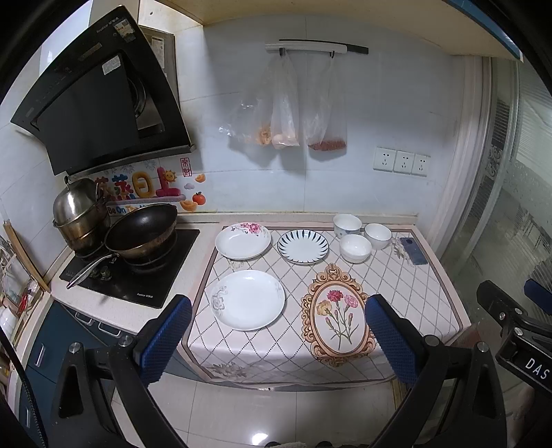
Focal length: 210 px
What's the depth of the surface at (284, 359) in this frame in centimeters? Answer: 48.3
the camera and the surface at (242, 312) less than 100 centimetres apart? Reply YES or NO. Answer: YES
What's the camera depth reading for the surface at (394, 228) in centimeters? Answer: 87.5
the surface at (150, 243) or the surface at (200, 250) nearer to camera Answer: surface at (150, 243)
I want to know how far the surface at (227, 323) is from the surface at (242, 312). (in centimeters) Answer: 5.8
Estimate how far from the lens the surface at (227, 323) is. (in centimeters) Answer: 54.5
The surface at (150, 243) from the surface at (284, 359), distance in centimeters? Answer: 54.3
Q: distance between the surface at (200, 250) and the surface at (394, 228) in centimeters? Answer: 86.2
